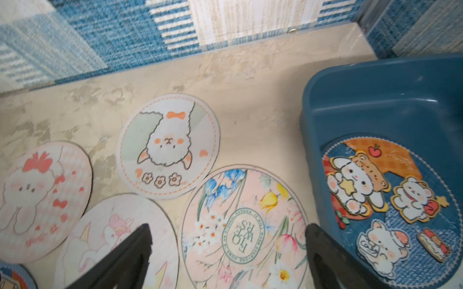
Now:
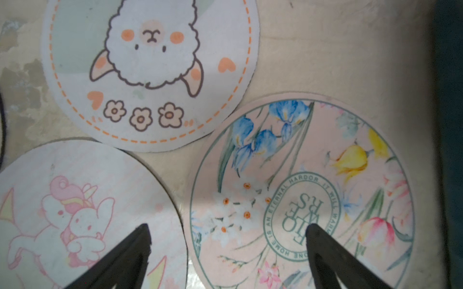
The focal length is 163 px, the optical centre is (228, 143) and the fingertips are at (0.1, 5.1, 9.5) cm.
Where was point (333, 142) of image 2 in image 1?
[258, 191]
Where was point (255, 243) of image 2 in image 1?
[217, 252]
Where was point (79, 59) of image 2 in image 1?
[133, 153]
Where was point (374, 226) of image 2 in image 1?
[285, 240]
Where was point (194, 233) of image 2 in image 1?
[183, 247]
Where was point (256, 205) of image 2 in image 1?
[218, 228]
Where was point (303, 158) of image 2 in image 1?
[243, 200]
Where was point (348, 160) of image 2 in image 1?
[267, 200]
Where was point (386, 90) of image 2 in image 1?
[284, 161]
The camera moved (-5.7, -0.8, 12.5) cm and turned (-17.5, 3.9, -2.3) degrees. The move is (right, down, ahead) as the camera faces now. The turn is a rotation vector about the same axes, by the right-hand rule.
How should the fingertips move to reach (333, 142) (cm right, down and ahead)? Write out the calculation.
Same point in image 1: (258, 191)
Lens distortion: small
Corrected for the turn = (258, 191) rotated by (17.5, -3.9, 2.3) degrees = (245, 141)
Shift in x = 245 - 333 = -88 px
Pixels from centre = 245 - 228 = 17 px
Depth = (focal length * move right - pixels from centre * move ahead) / shift = (163 * (-5.7) - 17 * 12.5) / (-88) = (-929.1 - 212.5) / (-88) = -1141.6 / (-88) = 13.0 cm
Right of the camera = (x - centre x) * depth / focal length = (333 - 228) * 13.0 / 163 = 8.4 cm
Down from the camera = (y - centre y) * depth / focal length = (142 - 143) * 13.0 / 163 = -0.1 cm
Offset = (right, down, depth) - fingertips = (8.4, -0.1, 13.0) - (0.1, 5.1, 9.5) = (8.3, -5.2, 3.5) cm
Would closing now pinch that exact spot? no
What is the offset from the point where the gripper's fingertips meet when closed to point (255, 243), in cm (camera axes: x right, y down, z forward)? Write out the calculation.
Same point in image 1: (217, 252)
Lens distortion: small
Corrected for the turn = (217, 252) rotated by (17.5, -3.9, 2.3) degrees = (205, 190)
Shift in y = 190 - 243 = -53 px
Pixels from centre = 190 - 143 = 47 px
Depth = (focal length * move down - pixels from centre * move ahead) / shift = (163 * (-0.8) - 47 * 12.5) / (-53) = (-130.4 - 587.5) / (-53) = -717.9 / (-53) = 13.5 cm
Right of the camera ≈ 2.3 cm
Down from the camera ≈ 7.8 cm
Offset = (right, down, depth) - fingertips = (2.3, 7.8, 13.5) - (0.1, 5.1, 9.5) = (2.2, 2.7, 4.0) cm
Would closing now pinch that exact spot? no
